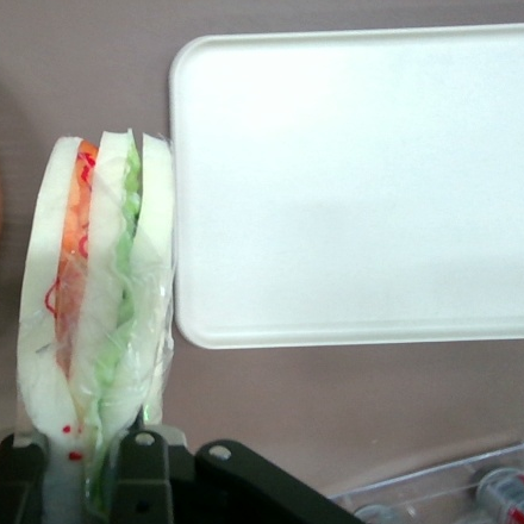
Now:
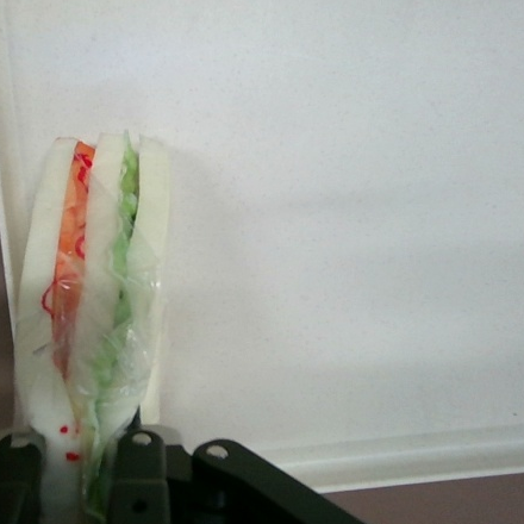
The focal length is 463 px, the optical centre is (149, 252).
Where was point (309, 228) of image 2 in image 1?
[334, 204]
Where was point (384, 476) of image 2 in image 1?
[363, 342]
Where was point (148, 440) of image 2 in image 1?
on the gripper
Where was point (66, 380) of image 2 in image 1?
moved
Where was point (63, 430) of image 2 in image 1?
moved
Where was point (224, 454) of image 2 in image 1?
on the gripper
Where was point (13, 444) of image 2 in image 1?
on the gripper
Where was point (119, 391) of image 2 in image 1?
moved
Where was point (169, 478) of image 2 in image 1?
on the gripper
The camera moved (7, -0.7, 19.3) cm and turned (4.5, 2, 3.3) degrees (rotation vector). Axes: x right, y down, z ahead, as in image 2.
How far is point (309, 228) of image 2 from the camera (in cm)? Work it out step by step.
In image 1: (334, 204)
Lens distortion: small
Corrected for the turn = (334, 204) rotated by (-4.5, -2, -3.3) degrees = (313, 231)
Disparity in x = 313 - 309 = 4 px, too small to triangulate
Estimated depth ~ 21.6 cm
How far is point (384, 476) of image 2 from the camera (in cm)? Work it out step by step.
In image 1: (363, 342)
Lens distortion: small
Corrected for the turn = (363, 342) rotated by (-4.5, -2, -3.3) degrees = (353, 367)
Disparity in y = 367 - 476 = -109 px
Pixels from centre = 367 - 252 = 115 px
Depth = (focal length * move down - pixels from centre * move ahead) / disparity = (463 * (-0.7) - 115 * 19.3) / (-109) = (-324.1 - 2219.5) / (-109) = -2543.6 / (-109) = 23.3 cm
